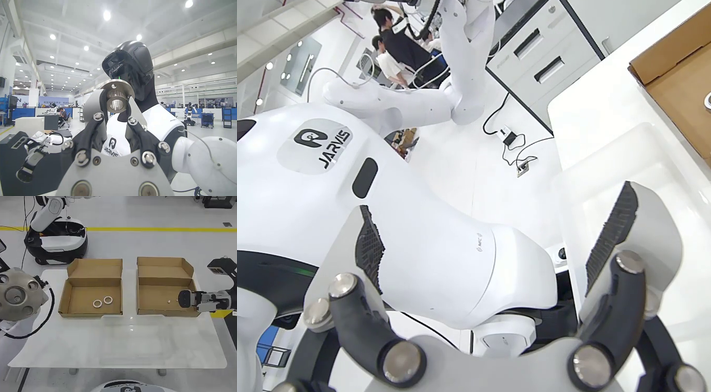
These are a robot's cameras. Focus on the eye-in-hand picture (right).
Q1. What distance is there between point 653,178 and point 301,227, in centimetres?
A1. 52.2

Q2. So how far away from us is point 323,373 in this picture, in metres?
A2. 0.071

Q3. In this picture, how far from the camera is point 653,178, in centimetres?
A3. 41.2

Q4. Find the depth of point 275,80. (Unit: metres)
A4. 5.387

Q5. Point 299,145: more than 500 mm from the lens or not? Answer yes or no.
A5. no

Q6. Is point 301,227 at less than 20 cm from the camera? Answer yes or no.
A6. no

